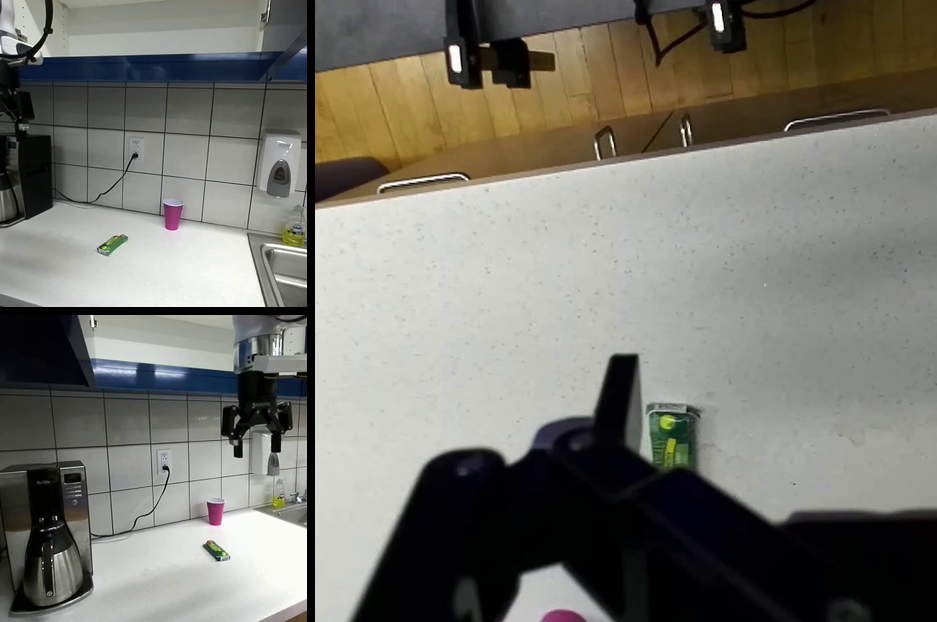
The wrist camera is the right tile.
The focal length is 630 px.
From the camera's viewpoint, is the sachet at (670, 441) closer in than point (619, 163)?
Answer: No
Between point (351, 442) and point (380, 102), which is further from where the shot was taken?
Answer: Point (380, 102)
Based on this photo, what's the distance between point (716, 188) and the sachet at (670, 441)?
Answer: 0.254 m
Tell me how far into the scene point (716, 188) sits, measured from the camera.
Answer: 0.528 m
